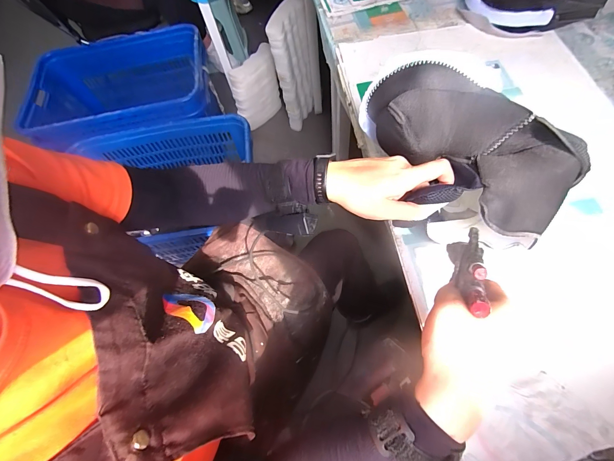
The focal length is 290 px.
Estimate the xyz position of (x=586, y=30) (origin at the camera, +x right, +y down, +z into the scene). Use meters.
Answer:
(0.616, -0.440, 0.632)

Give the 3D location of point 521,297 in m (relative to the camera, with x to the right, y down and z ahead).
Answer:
(0.294, 0.092, 0.393)

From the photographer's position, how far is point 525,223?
32.9 cm

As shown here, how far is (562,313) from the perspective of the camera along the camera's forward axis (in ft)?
1.27

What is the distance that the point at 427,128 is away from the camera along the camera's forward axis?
0.37m

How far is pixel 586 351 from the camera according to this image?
0.37m

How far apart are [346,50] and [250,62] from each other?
905mm

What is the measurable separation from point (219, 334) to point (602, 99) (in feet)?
2.64

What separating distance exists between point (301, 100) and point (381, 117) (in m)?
1.30

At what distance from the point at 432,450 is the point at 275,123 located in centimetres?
166.9

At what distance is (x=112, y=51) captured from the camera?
58.86 inches

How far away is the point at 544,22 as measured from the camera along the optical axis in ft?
2.03

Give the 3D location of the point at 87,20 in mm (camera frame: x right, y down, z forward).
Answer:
(-1129, -1082, 1478)

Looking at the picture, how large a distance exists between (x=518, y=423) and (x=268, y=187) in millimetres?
419

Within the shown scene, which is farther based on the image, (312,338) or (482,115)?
(312,338)

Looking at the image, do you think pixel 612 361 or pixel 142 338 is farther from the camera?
pixel 612 361

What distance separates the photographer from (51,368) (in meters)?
0.18

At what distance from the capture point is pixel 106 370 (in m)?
0.20

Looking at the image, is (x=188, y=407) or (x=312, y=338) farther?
(x=312, y=338)

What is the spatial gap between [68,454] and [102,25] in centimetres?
202.2

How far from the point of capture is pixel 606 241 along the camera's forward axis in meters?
0.43

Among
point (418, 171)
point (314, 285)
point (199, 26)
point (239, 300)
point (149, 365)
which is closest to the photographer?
point (149, 365)

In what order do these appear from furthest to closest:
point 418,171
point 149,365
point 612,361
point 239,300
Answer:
point 239,300 → point 612,361 → point 418,171 → point 149,365
